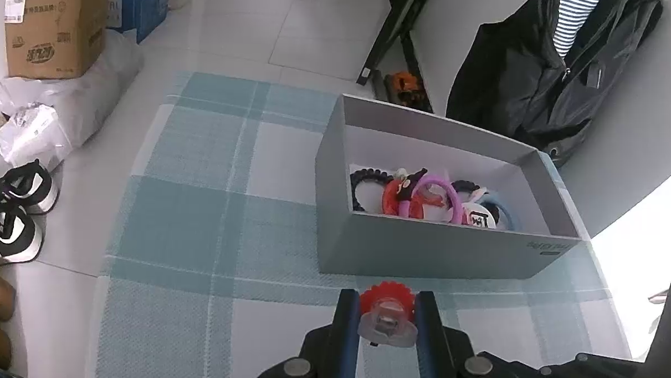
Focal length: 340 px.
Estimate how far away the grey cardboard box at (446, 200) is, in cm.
25.2
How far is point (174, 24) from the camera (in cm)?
92.8
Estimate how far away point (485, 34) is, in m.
0.557
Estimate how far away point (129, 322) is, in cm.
13.5
